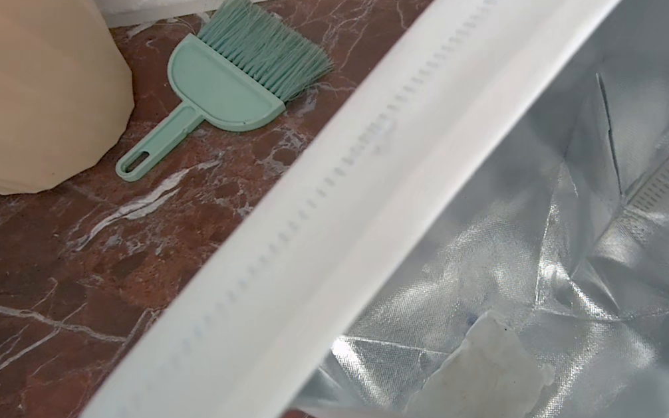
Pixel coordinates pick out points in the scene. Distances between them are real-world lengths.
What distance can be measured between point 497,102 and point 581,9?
0.023 metres

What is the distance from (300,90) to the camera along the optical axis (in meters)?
0.434

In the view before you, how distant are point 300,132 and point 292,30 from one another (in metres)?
0.102

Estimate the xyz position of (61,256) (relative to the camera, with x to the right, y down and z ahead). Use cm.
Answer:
(-20.6, 3.6, 41.5)

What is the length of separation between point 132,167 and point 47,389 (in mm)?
169

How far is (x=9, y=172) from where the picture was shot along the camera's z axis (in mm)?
398

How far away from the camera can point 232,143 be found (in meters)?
0.431

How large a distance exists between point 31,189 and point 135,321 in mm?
138

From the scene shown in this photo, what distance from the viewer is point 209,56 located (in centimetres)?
45.9

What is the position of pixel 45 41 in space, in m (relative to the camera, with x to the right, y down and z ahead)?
(-0.180, -0.102, 0.344)

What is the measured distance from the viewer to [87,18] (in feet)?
1.269

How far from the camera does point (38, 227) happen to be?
0.430 m

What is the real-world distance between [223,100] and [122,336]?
7.87 inches

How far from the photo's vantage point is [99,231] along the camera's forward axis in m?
0.419

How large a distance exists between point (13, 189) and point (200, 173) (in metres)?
0.135

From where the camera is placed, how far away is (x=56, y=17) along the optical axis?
351 mm

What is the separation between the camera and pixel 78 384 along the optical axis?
373 mm

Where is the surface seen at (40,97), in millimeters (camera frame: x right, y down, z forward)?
(-190, -71, 359)
